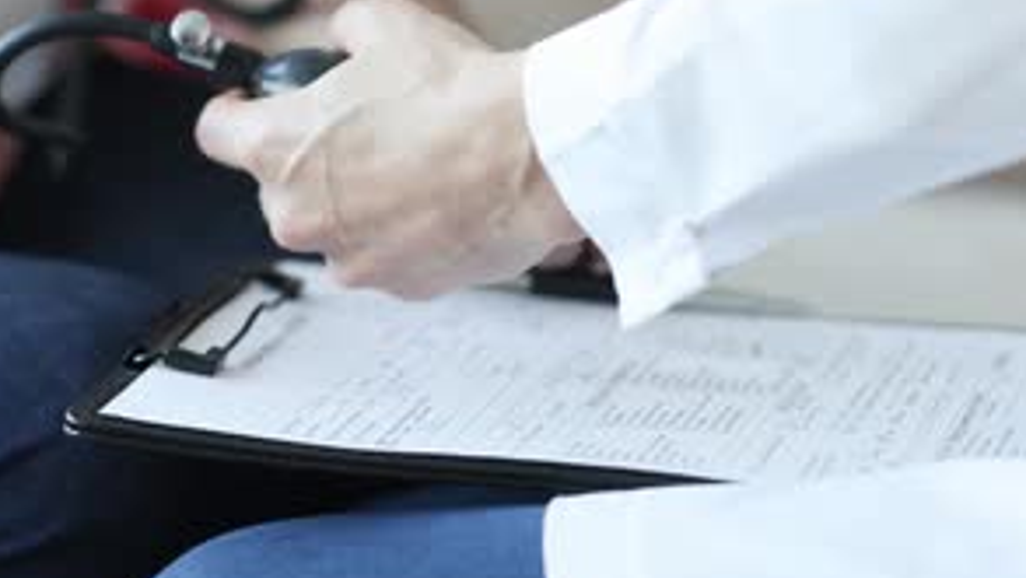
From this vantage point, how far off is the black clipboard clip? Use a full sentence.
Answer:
Judging by eye, the black clipboard clip is 1031 mm from the camera.
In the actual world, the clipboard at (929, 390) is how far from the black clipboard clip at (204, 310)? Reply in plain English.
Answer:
Straight-line distance, the clipboard at (929, 390) to the black clipboard clip at (204, 310): 227 mm.
